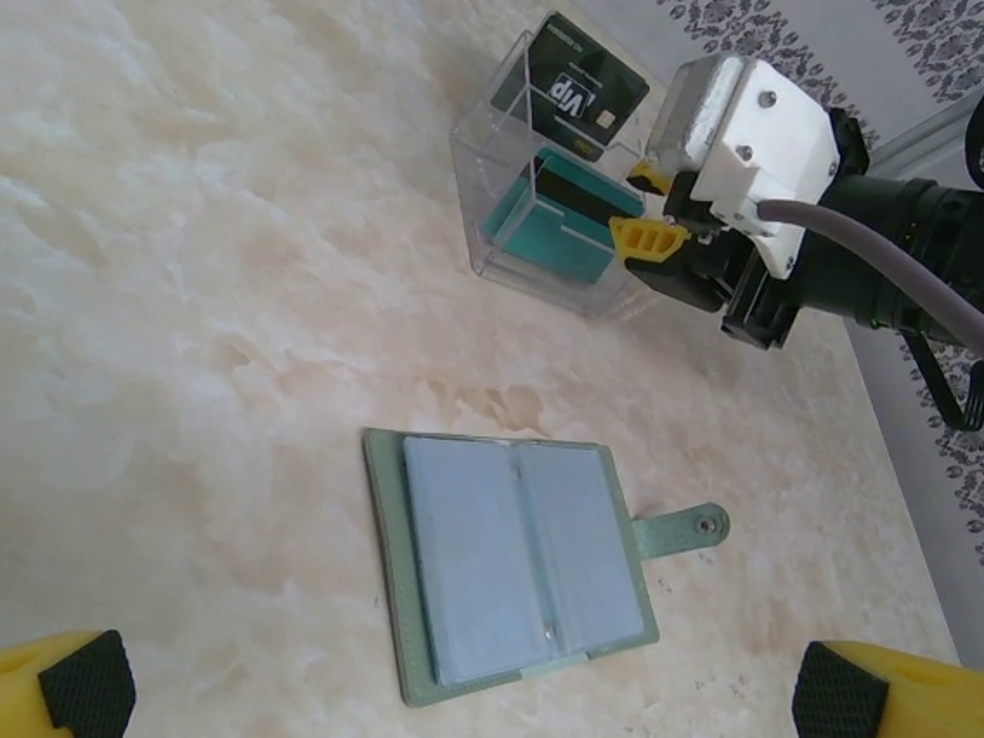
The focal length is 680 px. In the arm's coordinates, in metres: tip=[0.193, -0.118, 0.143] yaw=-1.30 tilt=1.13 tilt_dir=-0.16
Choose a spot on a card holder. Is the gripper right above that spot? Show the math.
Card holder: pixel (513, 563)
Where the gripper would land: (133, 728)
Gap right in the picture ≈ 0.137 m
Gap up in the picture ≈ 0.072 m
Picture right, in the arm's axes = (cos(yaw), sin(yaw)) = (cos(-1.30), sin(-1.30)) = (0.267, -0.964)
Picture up, in the arm's axes = (-sin(yaw), cos(yaw)) = (0.964, 0.267)
Move = gap right × picture right + gap up × picture up = 0.137 × (0.267, -0.964) + 0.072 × (0.964, 0.267) = (0.106, -0.113) m
Target = tip + move = (0.193, -0.118) + (0.106, -0.113) = (0.299, -0.231) m
Distance to move = √(0.106² + (-0.113)²) = 0.155 m
Lined up (within 0.02 m)? 0.155 ≥ 0.02, so no
